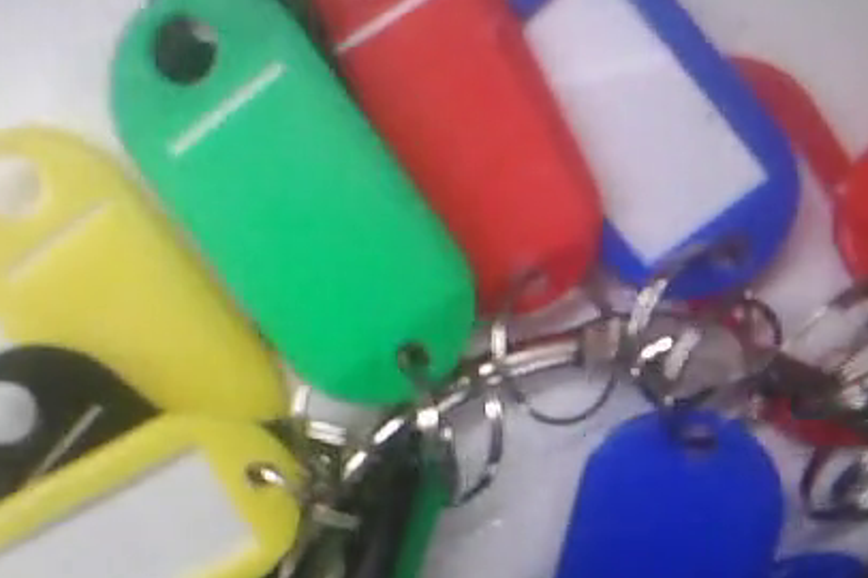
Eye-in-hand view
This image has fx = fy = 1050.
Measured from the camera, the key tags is 106 mm away.
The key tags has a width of 21 mm.
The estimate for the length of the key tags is 42 mm.
